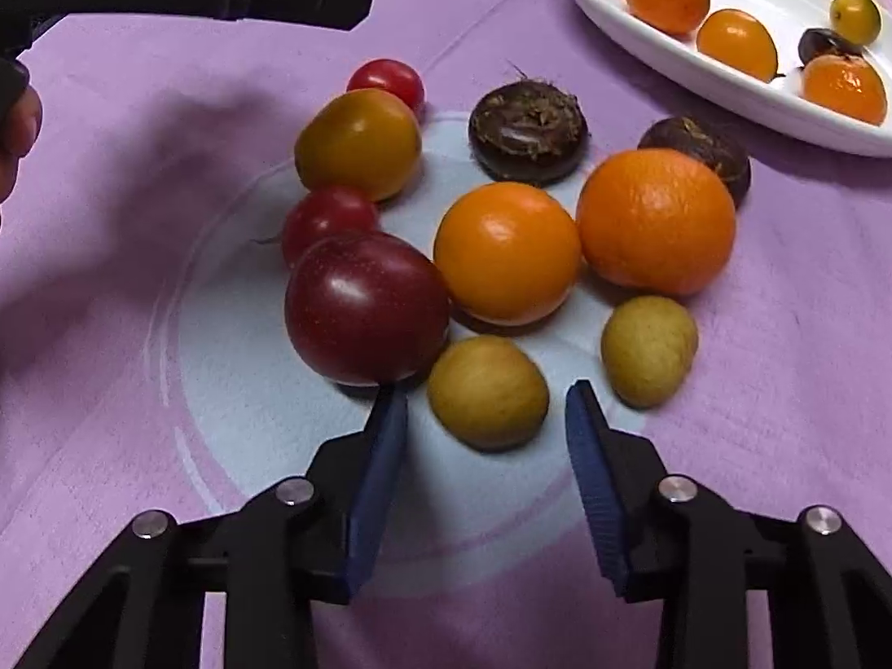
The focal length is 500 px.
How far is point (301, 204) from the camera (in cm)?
14.0
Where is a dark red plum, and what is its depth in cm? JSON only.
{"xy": [363, 308], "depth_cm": 10.4}
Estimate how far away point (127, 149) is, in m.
0.188
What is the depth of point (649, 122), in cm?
19.0
